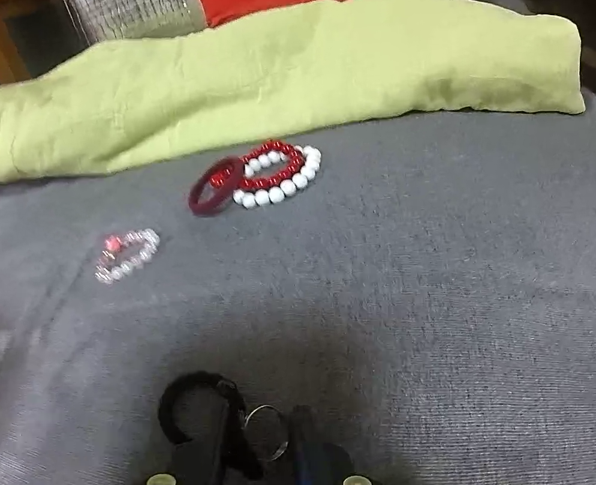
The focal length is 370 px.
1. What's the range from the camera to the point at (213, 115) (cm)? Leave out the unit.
33
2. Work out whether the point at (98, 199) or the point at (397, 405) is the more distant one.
point at (98, 199)
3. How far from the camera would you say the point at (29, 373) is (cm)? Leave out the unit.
17
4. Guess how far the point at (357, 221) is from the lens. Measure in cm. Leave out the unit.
21
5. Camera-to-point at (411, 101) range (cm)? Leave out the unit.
30
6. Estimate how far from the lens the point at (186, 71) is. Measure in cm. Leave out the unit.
33
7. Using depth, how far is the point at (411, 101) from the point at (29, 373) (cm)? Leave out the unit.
36
